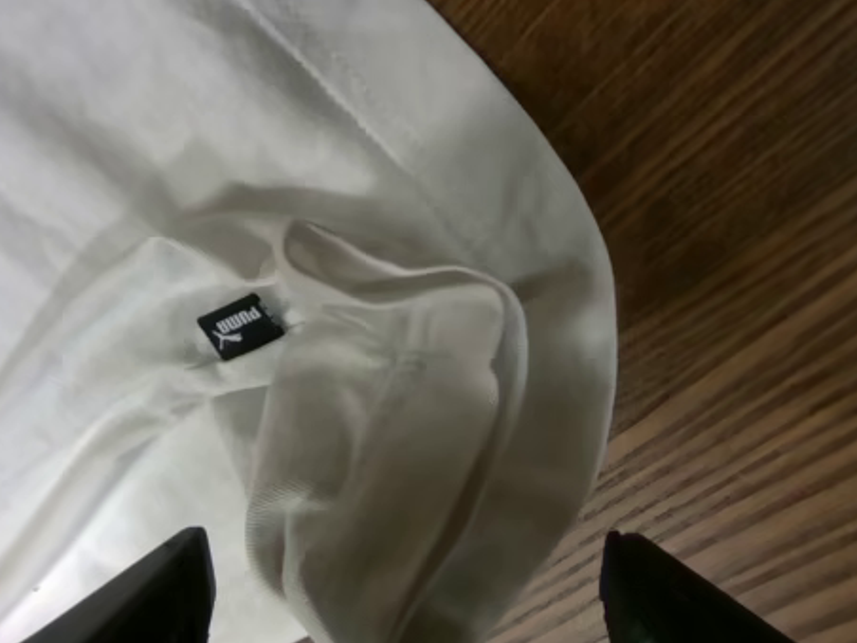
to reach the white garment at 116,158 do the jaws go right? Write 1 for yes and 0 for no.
0

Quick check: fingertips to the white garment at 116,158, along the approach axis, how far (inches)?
Around 3.4in.

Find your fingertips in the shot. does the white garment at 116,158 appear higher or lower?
Higher.

